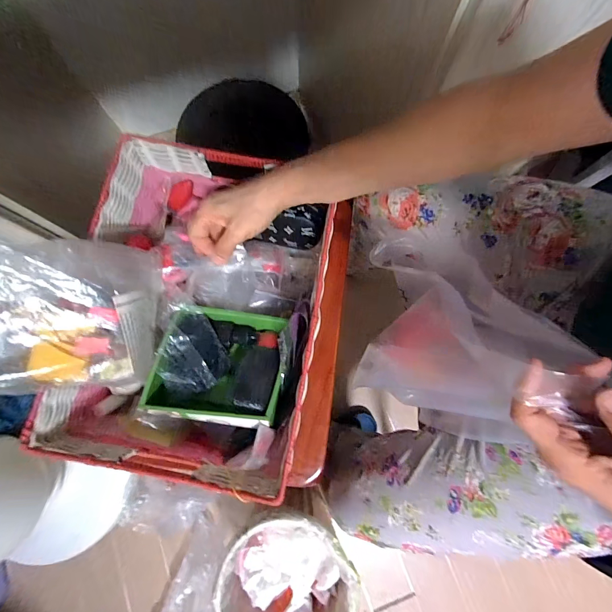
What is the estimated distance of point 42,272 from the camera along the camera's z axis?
0.274 meters

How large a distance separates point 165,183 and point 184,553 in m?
0.828

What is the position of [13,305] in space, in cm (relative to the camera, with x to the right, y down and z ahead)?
(-24.5, -0.1, 26.8)

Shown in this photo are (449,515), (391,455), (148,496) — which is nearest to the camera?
(449,515)

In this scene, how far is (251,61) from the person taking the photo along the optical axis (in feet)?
3.132

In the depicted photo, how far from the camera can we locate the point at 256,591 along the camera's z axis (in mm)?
602

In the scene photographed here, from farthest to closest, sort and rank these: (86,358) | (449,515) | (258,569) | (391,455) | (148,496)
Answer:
(148,496) → (258,569) → (391,455) → (449,515) → (86,358)

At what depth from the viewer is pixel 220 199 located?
1.061 ft

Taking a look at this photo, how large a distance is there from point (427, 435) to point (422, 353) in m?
0.133

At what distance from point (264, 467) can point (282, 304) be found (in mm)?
193

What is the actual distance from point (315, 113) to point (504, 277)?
845 mm

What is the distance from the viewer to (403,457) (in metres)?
0.398

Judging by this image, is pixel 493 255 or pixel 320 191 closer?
pixel 320 191

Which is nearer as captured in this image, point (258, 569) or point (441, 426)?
point (441, 426)

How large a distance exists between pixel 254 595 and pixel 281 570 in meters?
0.062

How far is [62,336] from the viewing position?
285mm

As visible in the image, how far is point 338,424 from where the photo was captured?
842 mm

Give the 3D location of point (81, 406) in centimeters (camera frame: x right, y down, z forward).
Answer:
(-25.6, 11.5, 36.4)

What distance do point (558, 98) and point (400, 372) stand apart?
283 millimetres

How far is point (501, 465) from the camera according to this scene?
14.32 inches

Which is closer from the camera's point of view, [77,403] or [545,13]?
[77,403]

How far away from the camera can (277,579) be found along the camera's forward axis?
0.620m

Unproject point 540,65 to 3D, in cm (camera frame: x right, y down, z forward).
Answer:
(17.5, -17.9, 23.8)
